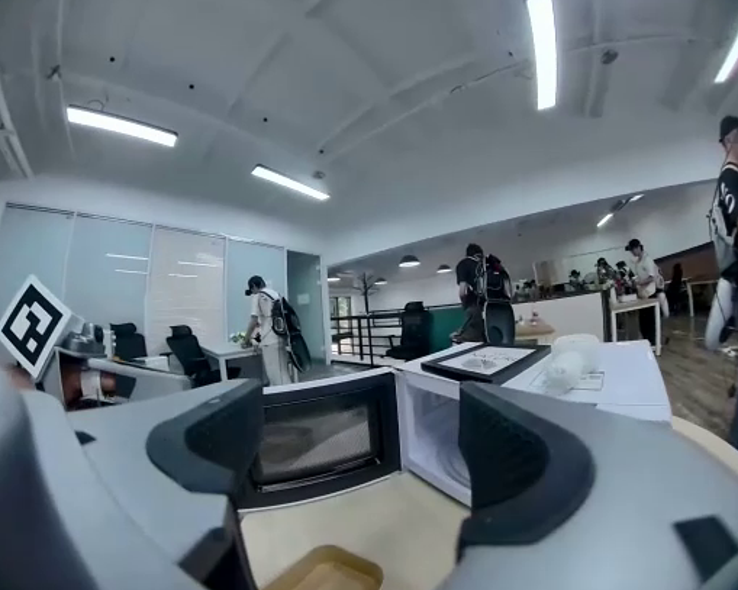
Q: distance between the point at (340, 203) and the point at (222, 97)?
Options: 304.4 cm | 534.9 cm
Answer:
304.4 cm
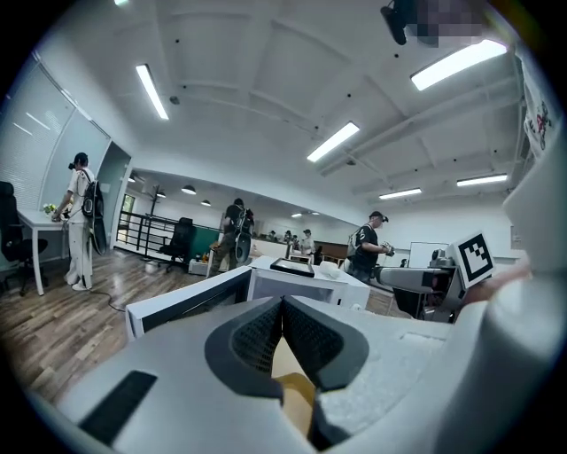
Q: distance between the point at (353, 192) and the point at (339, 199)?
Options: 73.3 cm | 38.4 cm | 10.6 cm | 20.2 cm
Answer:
73.3 cm
